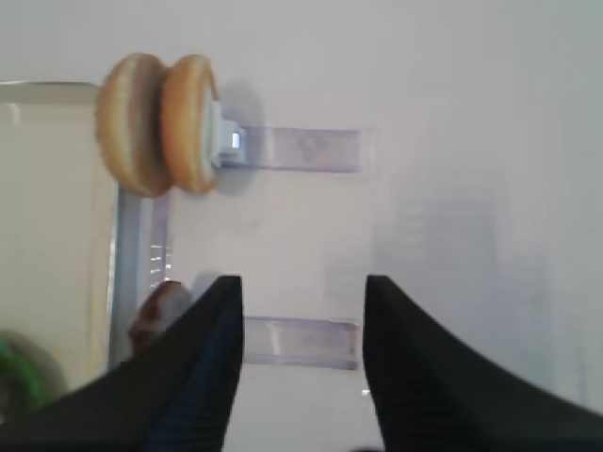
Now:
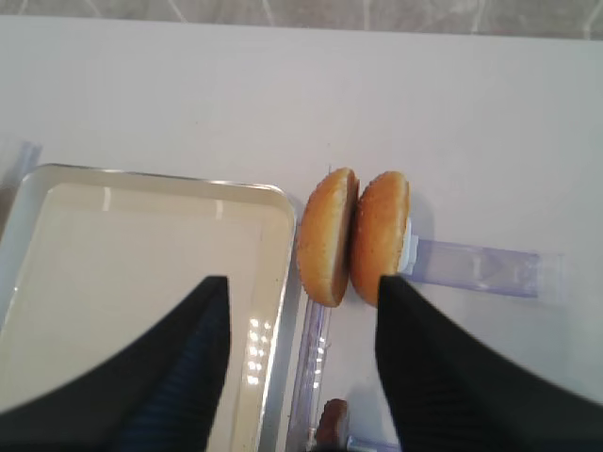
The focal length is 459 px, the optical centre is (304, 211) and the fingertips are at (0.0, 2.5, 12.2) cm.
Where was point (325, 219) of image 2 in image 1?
[111, 106]
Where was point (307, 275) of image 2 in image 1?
[111, 166]
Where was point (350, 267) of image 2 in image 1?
[162, 156]
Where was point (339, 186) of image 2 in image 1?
[125, 71]
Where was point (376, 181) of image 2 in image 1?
[175, 65]
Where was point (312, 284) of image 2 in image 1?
[118, 175]
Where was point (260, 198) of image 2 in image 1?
[75, 96]
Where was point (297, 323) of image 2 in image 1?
[142, 223]
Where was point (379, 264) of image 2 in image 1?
[179, 148]
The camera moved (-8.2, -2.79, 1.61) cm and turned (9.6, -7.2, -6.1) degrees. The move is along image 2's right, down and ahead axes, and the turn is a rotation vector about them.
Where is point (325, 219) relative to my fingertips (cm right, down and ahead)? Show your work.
Match in image 1: (111, 106)
Lens distortion: small
With the camera's turn undone = (111, 106) rotated by (-9.6, 7.2, 6.1) degrees = (187, 172)
Parallax in x = 187 - 325 = -138 px
Pixels from centre = 187 - 304 = -117 px
Depth = (focal length * move right - pixels from centre * move ahead) / parallax = (459 * (-8.2) - (-117) * 1.61) / (-138) = (-3763.8 - (-188.37)) / (-138) = -3575.43 / (-138) = 25.9 cm
Right of the camera = (x - centre x) * depth / focal length = (325 - 304) * 25.9 / 459 = 1.2 cm
Down from the camera = (y - centre y) * depth / focal length = (219 - 211) * 25.9 / 459 = 0.5 cm
From the fingertips = (right, down, depth) - fingertips = (1.2, 0.5, 25.9) - (0.0, 2.5, 12.2) = (1.2, -2.0, 13.7) cm
Between the fingers? no
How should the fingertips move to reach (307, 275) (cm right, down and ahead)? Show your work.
Match in image 1: (111, 166)
Lens distortion: small
With the camera's turn undone = (111, 166) rotated by (-9.6, 7.2, 6.1) degrees = (178, 227)
Parallax in x = 178 - 307 = -129 px
Pixels from centre = 178 - 304 = -126 px
Depth = (focal length * move right - pixels from centre * move ahead) / parallax = (459 * (-8.2) - (-126) * 1.61) / (-129) = (-3763.8 - (-202.86)) / (-129) = -3560.94 / (-129) = 27.6 cm
Right of the camera = (x - centre x) * depth / focal length = (307 - 304) * 27.6 / 459 = 0.2 cm
Down from the camera = (y - centre y) * depth / focal length = (275 - 211) * 27.6 / 459 = 3.8 cm
From the fingertips = (right, down, depth) - fingertips = (0.2, 3.8, 27.6) - (0.0, 2.5, 12.2) = (0.2, 1.3, 15.4) cm
Between the fingers? no
